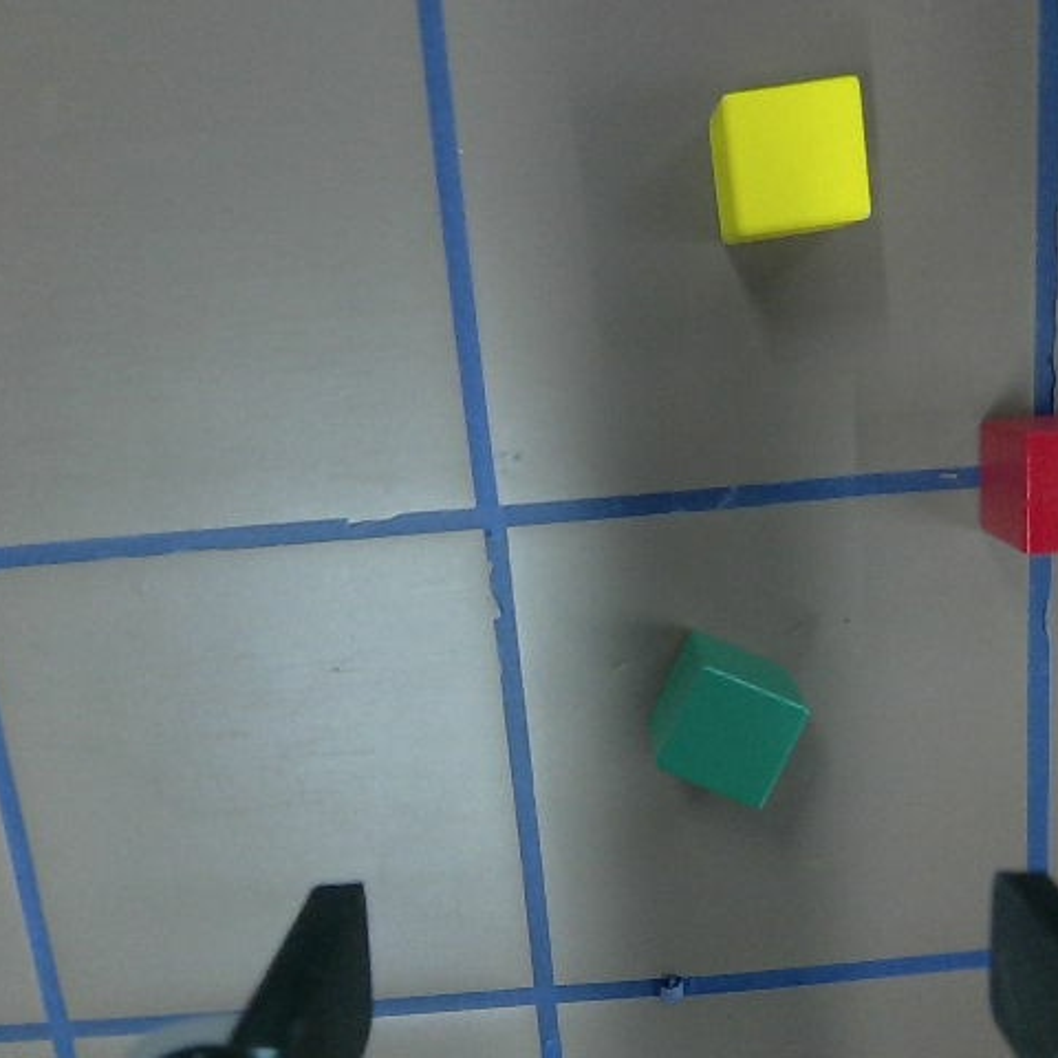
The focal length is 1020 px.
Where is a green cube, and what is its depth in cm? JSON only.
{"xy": [730, 717], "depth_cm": 41.4}
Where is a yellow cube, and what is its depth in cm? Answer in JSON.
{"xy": [790, 142], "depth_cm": 36.7}
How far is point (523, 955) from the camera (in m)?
0.495
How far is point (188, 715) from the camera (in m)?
0.467
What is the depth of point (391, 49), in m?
0.406
